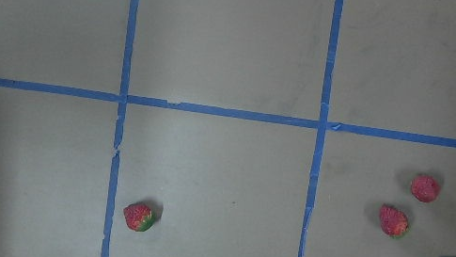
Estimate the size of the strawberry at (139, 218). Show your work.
Physical size ≈ 3.3 cm
Edges: (132, 204), (145, 230)
Size in the image = √((145 - 132)² + (230 - 204)²) = 29 px
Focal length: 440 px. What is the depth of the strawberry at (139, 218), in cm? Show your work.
Depth = focal length · physical size / size in the image = 440 · 3.3 / 29 = 50.1 cm
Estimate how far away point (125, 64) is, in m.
0.525
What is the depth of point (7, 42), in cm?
52.9
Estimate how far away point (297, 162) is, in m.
0.525
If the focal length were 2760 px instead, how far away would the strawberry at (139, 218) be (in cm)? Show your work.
Depth = focal length · physical size / size in the image = 2760 · 3.3 / 29 = 314.1 cm
